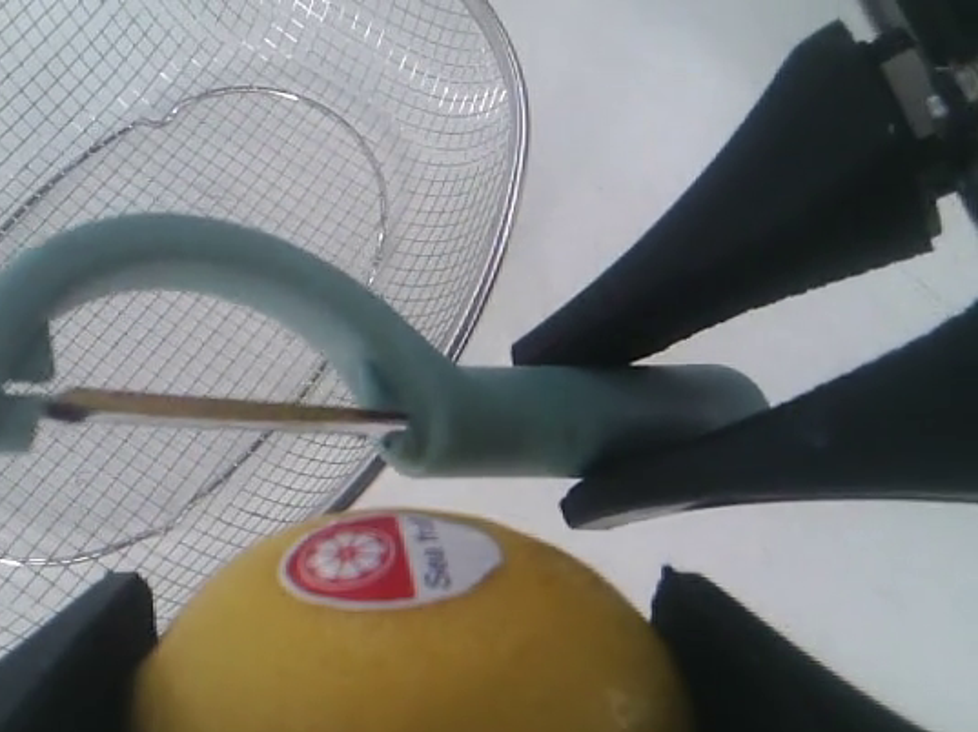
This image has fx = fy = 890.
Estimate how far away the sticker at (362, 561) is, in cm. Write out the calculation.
Actual size ≈ 2.5 cm
Edge pixels: (283, 561), (501, 561)
Size in pixels = 501 − 283 = 218 px
Depth = focal length × actual size / size in pixels = 890 × 2.5 / 218 = 10.2 cm
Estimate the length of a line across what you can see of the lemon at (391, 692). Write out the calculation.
Actual size ≈ 5.8 cm
Edge pixels: (135, 692), (683, 692)
Size in pixels = 683 − 135 = 548 px
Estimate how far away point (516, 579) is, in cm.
9.7
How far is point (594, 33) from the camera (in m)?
0.411
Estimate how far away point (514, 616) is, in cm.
9.1
